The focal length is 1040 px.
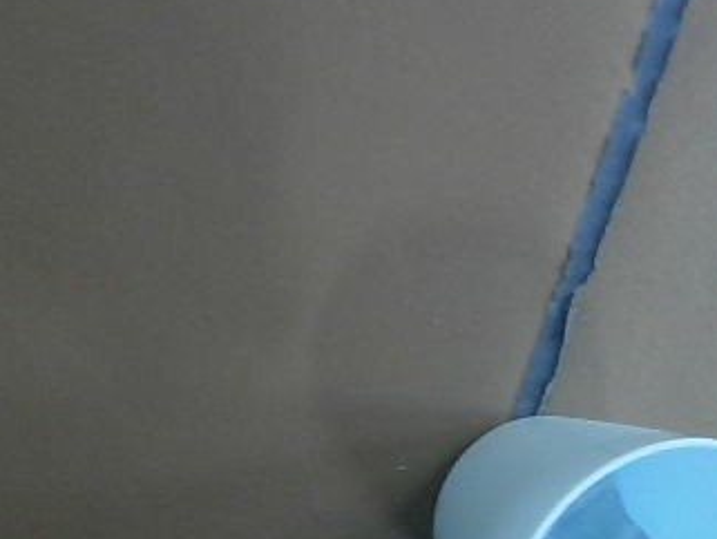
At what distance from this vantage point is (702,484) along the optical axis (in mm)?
233

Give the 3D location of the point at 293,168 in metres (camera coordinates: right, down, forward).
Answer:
(-0.016, -0.025, 0.264)

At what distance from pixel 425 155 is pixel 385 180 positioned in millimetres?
12

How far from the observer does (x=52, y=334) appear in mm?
255

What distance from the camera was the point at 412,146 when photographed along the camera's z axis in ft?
0.883

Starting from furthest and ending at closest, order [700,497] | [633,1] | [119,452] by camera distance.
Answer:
[633,1], [119,452], [700,497]

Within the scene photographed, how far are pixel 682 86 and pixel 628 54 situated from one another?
0.060 feet

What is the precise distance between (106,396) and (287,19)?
10.1 cm

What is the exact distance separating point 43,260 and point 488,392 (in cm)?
11.4

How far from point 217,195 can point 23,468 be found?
0.079 m

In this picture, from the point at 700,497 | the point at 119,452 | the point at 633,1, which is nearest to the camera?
the point at 700,497

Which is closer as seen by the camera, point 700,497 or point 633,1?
point 700,497

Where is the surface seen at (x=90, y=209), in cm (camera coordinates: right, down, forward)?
(-6.2, -1.4, 25.5)

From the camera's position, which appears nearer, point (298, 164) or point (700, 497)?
point (700, 497)

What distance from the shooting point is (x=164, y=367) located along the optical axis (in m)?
0.260

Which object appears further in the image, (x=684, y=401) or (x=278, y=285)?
(x=684, y=401)

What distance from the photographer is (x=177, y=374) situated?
0.260 meters

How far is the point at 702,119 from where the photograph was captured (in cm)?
28.4

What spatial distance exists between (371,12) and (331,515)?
0.128 m

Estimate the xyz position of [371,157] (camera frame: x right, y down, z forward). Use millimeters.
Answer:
(4, -28, 267)

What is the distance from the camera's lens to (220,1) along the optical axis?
10.20 inches

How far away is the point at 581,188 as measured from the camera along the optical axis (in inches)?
10.96

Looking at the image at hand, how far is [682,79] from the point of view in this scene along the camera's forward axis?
0.283 m
